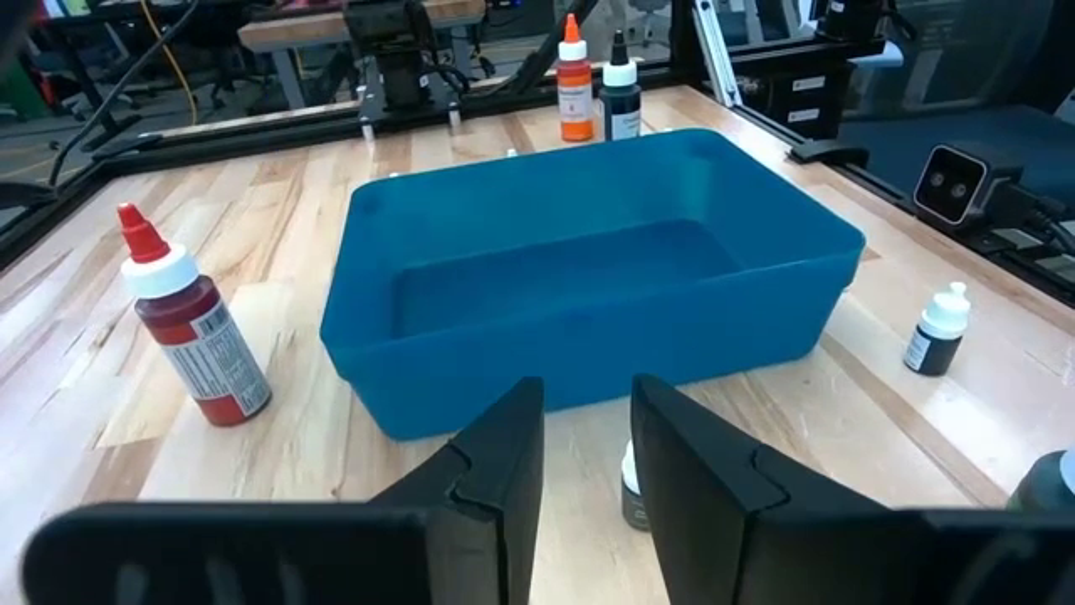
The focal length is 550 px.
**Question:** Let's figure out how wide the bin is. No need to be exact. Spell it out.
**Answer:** Twenty-five centimetres

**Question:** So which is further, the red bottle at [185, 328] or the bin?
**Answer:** The bin

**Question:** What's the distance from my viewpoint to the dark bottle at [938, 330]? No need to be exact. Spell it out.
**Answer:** Twenty-six centimetres

